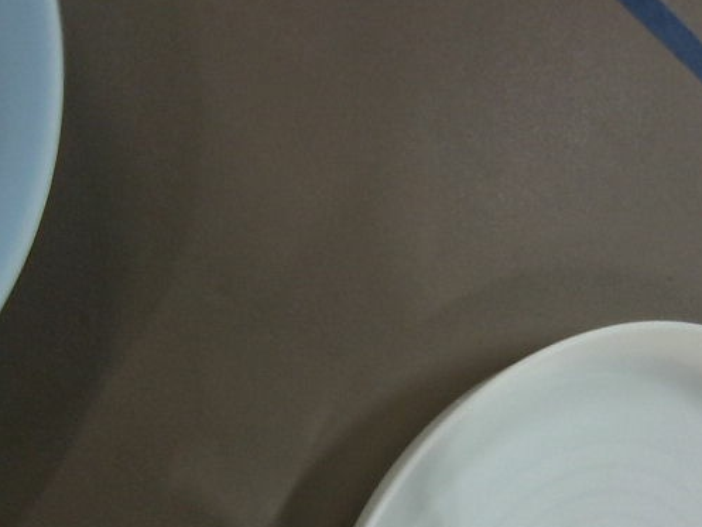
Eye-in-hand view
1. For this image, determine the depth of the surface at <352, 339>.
0.169m
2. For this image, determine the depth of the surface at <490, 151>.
0.185m
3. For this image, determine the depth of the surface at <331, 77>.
0.170m
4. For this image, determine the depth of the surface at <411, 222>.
0.176m
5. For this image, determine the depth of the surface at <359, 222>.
0.171m
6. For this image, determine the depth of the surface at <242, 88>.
0.162m
